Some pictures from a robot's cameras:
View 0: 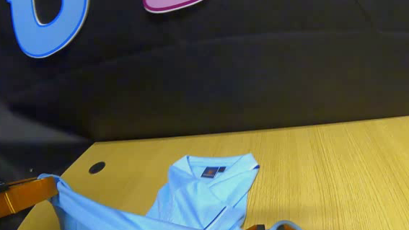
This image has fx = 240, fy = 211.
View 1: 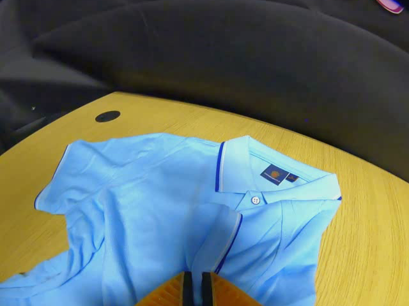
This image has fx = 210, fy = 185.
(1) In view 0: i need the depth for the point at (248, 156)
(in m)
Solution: ~0.418 metres
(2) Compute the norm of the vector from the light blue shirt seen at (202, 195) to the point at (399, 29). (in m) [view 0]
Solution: ~0.472 metres
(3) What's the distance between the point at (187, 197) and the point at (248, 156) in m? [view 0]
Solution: ~0.146 metres
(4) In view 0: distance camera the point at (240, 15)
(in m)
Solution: ~0.339 metres
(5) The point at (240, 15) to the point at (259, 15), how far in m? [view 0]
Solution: ~0.031 metres
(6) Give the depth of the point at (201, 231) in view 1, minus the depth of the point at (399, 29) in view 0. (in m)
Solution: -0.100 metres
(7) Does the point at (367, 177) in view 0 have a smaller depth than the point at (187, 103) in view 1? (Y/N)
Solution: Y
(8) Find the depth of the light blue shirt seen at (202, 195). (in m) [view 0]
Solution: ~0.357 metres
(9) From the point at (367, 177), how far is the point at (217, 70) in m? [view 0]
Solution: ~0.327 metres
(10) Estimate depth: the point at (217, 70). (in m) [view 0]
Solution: ~0.411 metres
